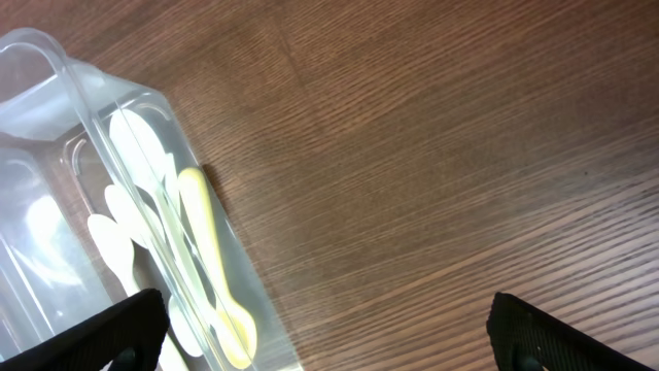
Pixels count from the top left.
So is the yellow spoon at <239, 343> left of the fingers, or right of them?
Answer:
Left, I think.
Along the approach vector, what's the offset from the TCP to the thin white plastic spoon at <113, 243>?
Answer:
Estimated 14.7 cm.
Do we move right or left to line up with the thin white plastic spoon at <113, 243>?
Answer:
I'm going with left.
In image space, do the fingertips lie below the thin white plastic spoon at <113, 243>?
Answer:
Yes.
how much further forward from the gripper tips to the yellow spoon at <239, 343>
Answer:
10.8 cm from the fingertips.
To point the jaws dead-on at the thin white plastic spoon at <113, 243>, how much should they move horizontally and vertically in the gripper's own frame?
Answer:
You'd move 17.0 cm to the left and 8.1 cm down.
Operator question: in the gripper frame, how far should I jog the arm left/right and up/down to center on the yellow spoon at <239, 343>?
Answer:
To line the gripper up with the yellow spoon at <239, 343> in its own frame, it should move 6.7 cm to the left and 14.5 cm down.
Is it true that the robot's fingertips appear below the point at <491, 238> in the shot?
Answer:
Yes.
